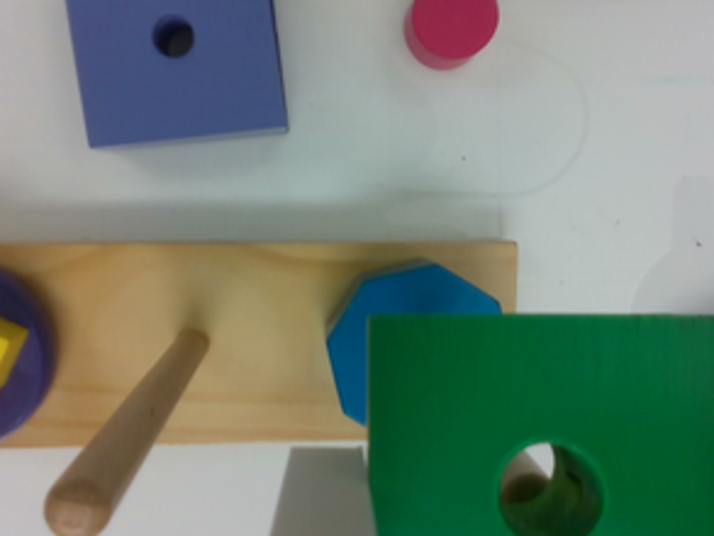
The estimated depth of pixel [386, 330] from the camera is 13.1 centimeters.
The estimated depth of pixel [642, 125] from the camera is 33.8 centimeters.
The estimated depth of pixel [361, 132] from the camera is 33.1 centimeters.
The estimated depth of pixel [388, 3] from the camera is 32.6 centimeters.
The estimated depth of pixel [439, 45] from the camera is 30.5 centimeters.
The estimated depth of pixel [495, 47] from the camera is 33.1 centimeters.
